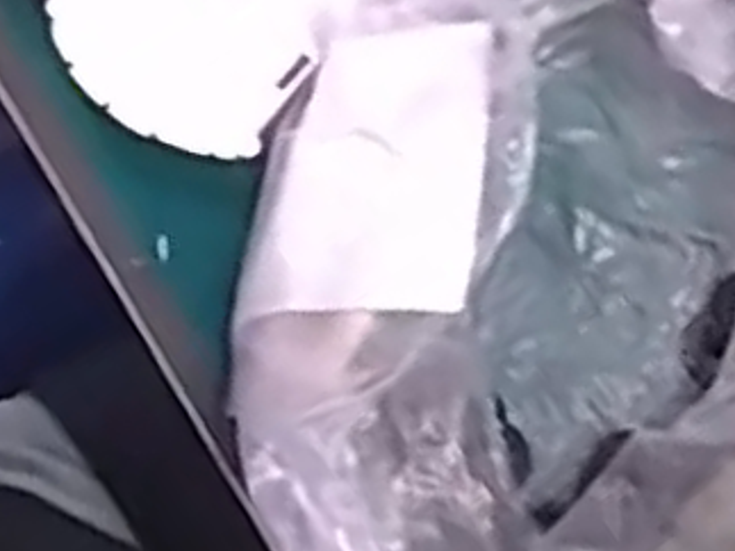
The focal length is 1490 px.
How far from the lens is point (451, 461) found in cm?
35.3

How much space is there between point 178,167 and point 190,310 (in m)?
0.037

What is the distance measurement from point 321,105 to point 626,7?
0.085 m

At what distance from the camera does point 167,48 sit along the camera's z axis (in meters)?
0.395

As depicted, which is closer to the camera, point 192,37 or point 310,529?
point 310,529

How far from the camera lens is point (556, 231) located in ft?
1.260

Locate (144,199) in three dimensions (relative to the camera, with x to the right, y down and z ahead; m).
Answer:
(-0.057, -0.020, 0.394)

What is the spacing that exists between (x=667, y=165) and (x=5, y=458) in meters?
0.276

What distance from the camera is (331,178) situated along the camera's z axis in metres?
0.374

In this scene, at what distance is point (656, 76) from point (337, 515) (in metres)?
0.141

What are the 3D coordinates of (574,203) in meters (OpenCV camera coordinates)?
(0.054, -0.019, 0.385)

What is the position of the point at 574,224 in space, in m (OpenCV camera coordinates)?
(0.054, -0.013, 0.384)

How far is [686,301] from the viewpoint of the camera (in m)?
0.381

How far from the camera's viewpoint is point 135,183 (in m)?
0.394

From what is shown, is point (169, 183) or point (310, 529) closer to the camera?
point (310, 529)

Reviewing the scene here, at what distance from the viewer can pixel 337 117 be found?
1.246 ft

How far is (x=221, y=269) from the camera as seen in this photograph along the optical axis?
15.47 inches

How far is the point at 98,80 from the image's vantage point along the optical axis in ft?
1.287

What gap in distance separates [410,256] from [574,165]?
0.058 metres

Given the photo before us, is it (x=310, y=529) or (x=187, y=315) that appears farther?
(x=187, y=315)

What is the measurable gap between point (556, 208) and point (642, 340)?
0.133 ft
